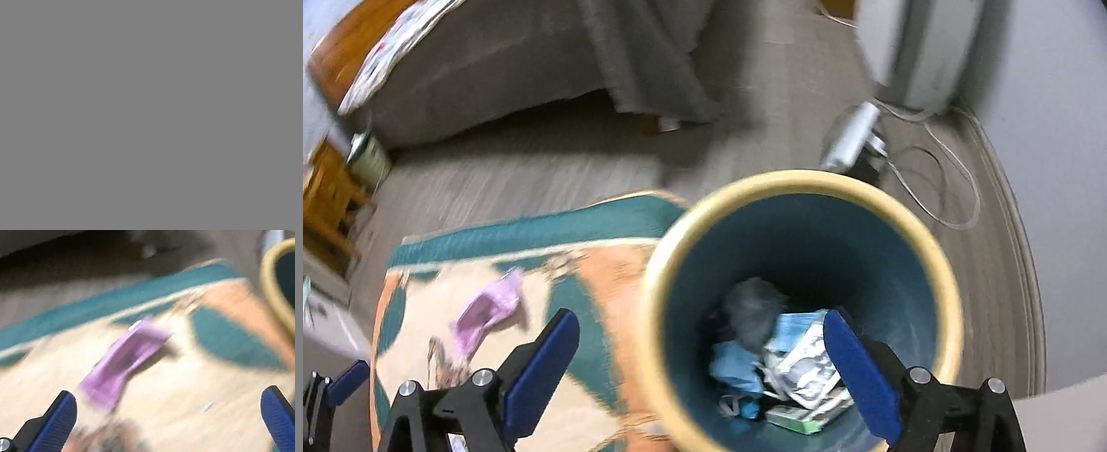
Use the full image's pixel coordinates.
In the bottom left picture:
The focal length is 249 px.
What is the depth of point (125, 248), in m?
0.817
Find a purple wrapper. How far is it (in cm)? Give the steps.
Position in the image: (125, 364)
Endpoints: (107, 350), (135, 372)
Size in the image = sqrt((135 - 107)^2 + (372 - 350)^2) = 36 px
Physical size: about 3.9 cm
Depth = focal length * physical size / size in the image = 249 * 3.9 / 36 = 27.0 cm
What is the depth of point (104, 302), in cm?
32.3
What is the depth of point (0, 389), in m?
0.254
